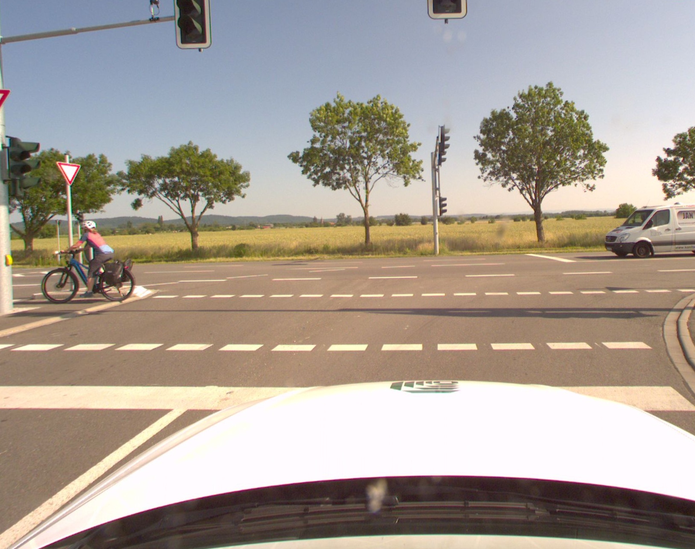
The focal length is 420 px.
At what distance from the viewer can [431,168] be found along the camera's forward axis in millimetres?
23987

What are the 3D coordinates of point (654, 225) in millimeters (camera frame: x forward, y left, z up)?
(15340, -12802, 1919)

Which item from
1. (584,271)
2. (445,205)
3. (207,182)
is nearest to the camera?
(584,271)

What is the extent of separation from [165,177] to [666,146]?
41.8 m

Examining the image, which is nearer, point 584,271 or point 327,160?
point 584,271

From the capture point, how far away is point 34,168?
31.4 ft

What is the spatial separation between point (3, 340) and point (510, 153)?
93.3 ft

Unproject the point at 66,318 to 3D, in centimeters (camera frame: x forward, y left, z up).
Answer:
(851, 486, -70)

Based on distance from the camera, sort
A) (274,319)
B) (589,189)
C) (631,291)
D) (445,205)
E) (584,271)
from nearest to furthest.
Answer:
(274,319)
(631,291)
(584,271)
(445,205)
(589,189)

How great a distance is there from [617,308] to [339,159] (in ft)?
105

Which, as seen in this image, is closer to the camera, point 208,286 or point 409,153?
point 208,286

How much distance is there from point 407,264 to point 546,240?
1958 centimetres

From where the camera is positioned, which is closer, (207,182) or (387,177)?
(387,177)

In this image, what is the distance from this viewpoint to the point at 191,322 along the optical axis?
296 inches

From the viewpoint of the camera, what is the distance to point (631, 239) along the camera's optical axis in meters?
15.8

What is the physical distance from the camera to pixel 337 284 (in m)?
11.7

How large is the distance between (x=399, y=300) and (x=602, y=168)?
89.5 ft

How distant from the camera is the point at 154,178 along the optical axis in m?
36.7

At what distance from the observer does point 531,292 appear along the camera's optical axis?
875 cm

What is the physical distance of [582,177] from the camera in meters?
27.0

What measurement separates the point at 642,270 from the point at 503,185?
1013 inches

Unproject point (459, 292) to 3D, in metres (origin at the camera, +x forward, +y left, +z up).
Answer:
(9.24, -2.57, -0.41)

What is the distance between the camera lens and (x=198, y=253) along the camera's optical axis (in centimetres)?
3586
